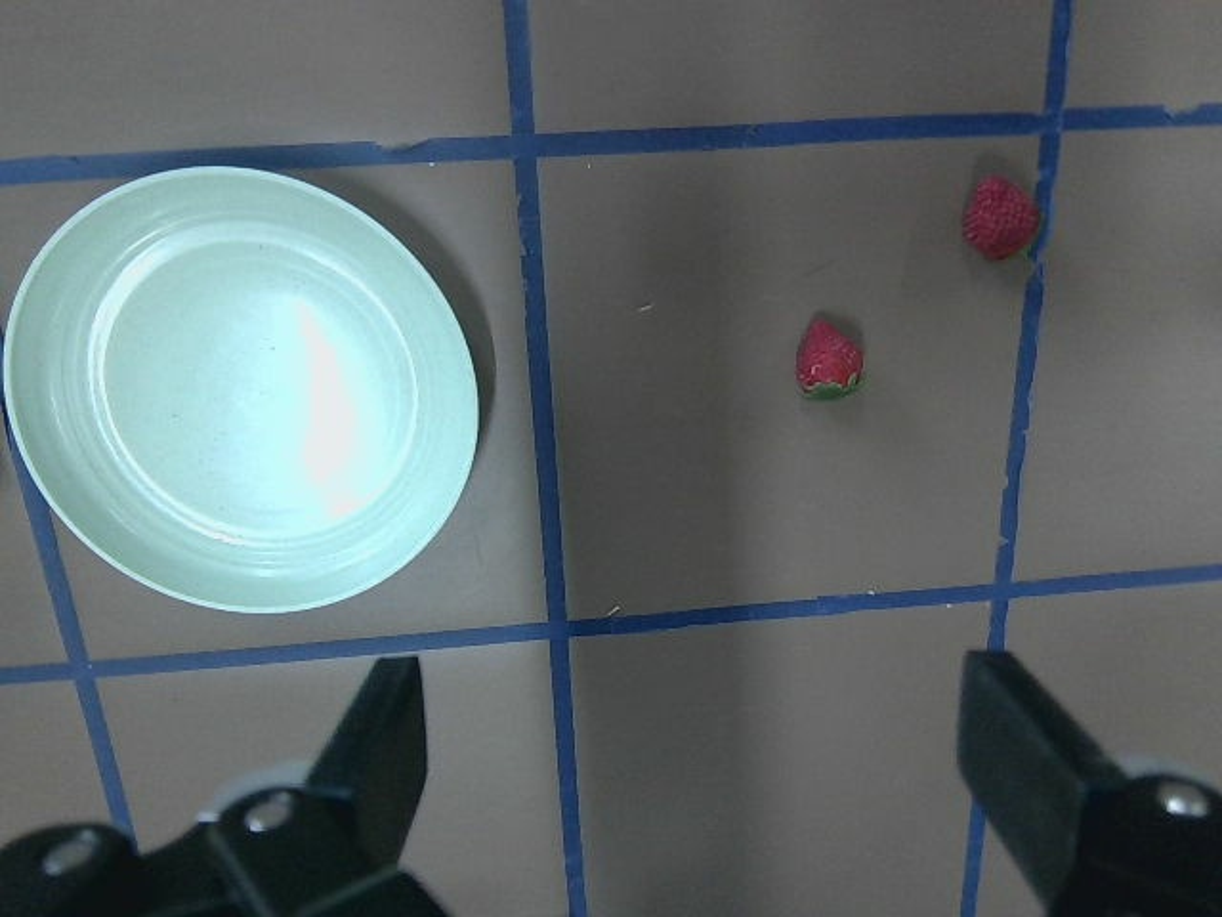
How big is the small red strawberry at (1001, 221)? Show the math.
Actual size ≈ 3.2 cm
Edges: (971, 201), (1031, 241)
Size in the image = sqrt((1031 - 971)^2 + (241 - 201)^2) = 72 px
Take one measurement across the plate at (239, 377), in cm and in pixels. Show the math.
Actual size ≈ 19.9 cm
Edges: (240, 169), (240, 610)
Size in the image = 610 - 169 = 441 px
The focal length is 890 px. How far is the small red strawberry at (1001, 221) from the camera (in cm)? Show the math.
Depth = focal length * actual size / size in the image = 890 * 3.2 / 72 = 39.6 cm
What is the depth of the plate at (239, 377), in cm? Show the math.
Depth = focal length * actual size / size in the image = 890 * 19.9 / 441 = 40.2 cm
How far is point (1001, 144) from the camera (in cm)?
40.8
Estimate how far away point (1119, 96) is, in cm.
40.7
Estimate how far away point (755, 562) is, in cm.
46.4
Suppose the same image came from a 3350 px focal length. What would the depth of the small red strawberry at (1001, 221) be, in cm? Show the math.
Depth = focal length * actual size / size in the image = 3350 * 3.2 / 72 = 148.9 cm
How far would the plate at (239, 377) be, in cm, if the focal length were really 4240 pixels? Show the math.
Depth = focal length * actual size / size in the image = 4240 * 19.9 / 441 = 191.3 cm
